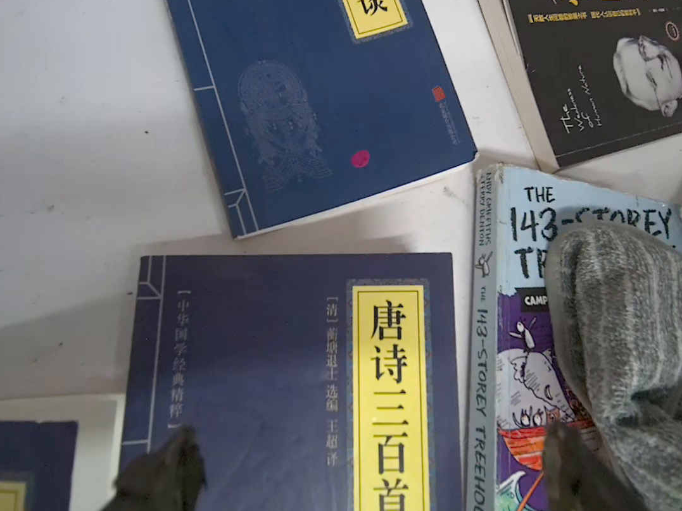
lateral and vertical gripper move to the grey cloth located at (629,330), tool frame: right by 4.8 inches / down by 2.1 inches
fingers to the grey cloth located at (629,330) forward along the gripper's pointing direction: 3.6 inches
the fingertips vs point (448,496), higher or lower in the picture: higher
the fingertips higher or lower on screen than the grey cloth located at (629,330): lower
